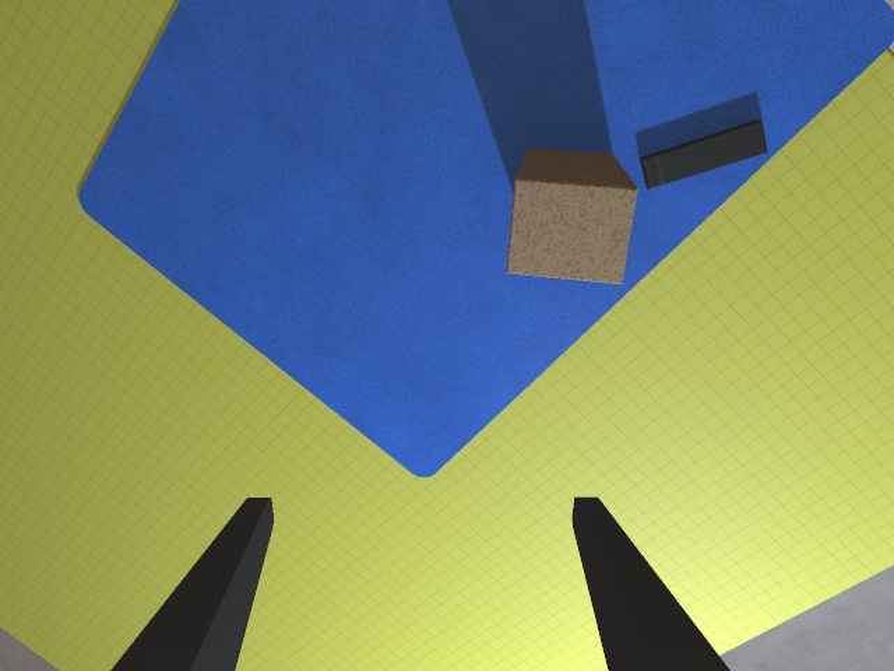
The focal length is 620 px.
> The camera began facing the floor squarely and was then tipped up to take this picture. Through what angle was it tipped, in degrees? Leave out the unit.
24
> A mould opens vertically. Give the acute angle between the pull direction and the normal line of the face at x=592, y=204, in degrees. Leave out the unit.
0
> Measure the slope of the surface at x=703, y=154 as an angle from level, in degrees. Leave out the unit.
0
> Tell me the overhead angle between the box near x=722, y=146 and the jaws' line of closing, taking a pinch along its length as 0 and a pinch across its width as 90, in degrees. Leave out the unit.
21
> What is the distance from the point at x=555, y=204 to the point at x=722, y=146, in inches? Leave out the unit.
6
